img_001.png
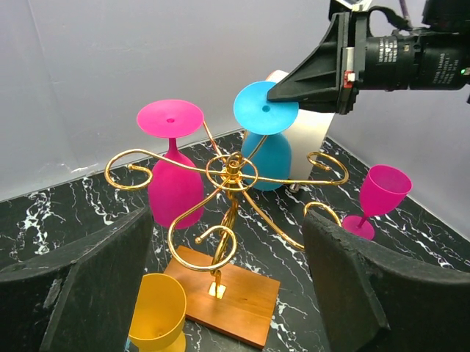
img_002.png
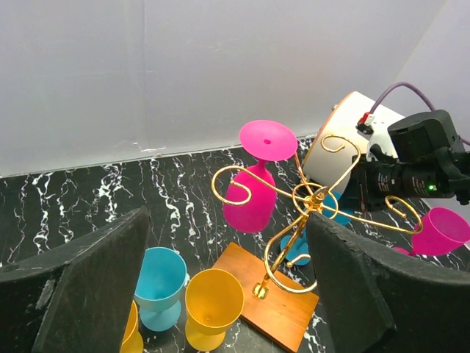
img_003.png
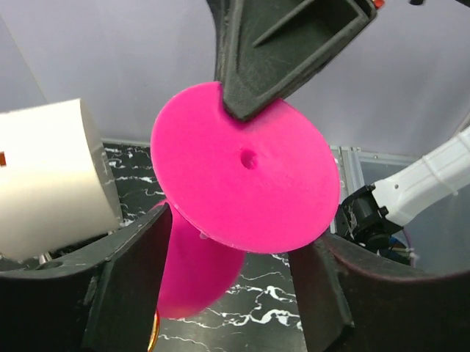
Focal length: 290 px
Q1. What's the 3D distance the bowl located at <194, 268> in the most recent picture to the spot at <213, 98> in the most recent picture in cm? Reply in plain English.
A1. Somewhere around 10.6 centimeters.

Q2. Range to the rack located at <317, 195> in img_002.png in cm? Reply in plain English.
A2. Maybe 33.5 centimeters.

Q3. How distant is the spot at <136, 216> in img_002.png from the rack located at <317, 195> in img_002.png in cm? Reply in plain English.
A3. roughly 24.9 centimeters

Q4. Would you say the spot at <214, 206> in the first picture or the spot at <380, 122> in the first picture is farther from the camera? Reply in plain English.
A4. The spot at <380, 122> in the first picture.

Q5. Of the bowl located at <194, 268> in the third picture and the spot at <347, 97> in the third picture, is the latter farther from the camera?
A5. Yes

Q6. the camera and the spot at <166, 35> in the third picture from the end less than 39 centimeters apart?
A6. No

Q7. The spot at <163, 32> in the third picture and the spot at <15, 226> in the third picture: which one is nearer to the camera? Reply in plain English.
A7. The nearer one is the spot at <15, 226> in the third picture.

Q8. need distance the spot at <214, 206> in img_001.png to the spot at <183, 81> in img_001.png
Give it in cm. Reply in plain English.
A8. Estimated: 33.9 centimeters.

